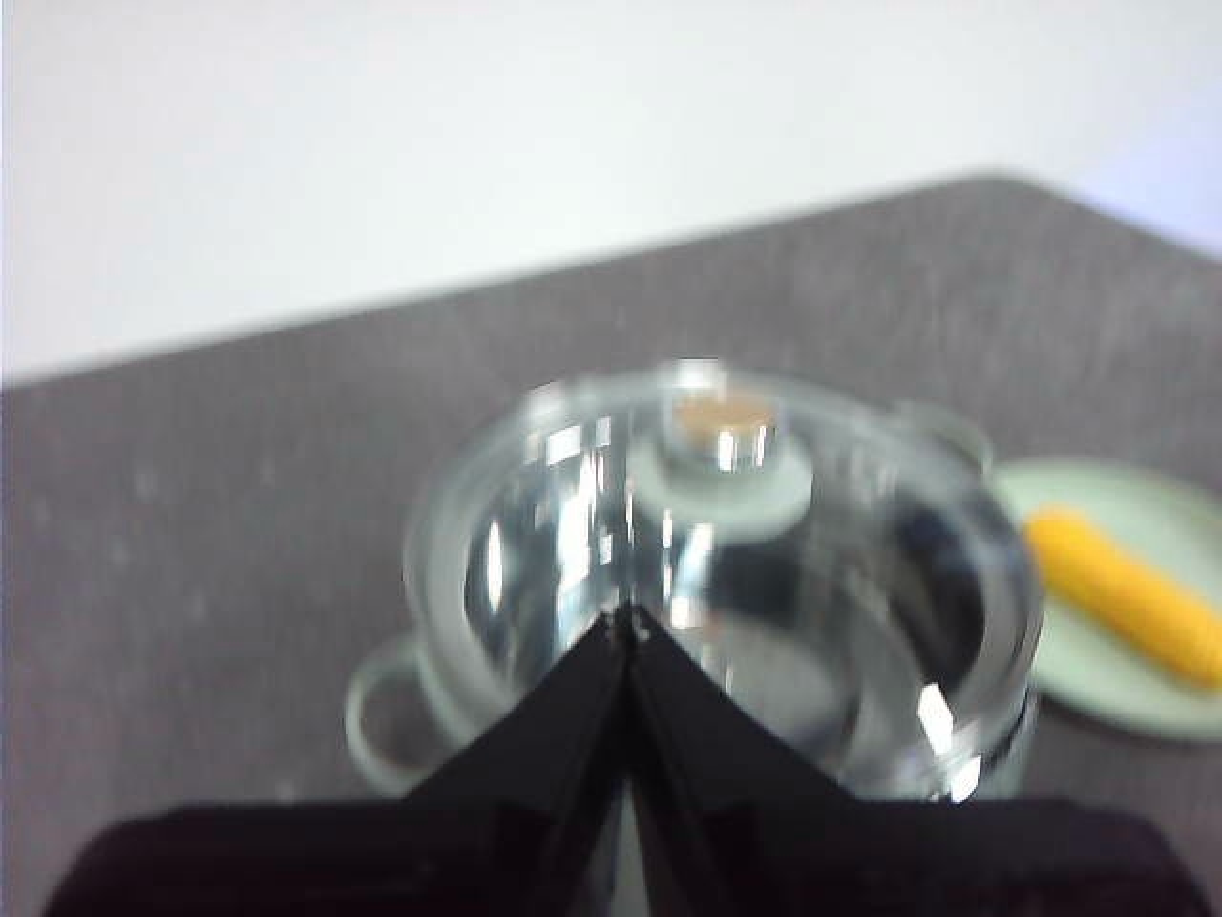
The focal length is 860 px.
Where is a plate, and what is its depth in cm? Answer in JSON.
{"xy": [1159, 516], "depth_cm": 53.4}
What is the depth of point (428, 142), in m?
0.743
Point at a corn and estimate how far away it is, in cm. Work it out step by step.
Location: (1159, 616)
Edge pixels: (1109, 625), (1149, 566)
Span in pixels = sqrt((1149 - 1109)^2 + (625 - 566)^2) = 71 px
Real span: about 3.9 cm
Depth = focal length * real span / span in pixels = 860 * 3.9 / 71 = 47.2 cm
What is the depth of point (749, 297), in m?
0.793
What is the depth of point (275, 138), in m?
0.689
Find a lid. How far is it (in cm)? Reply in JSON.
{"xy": [860, 663], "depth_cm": 41.5}
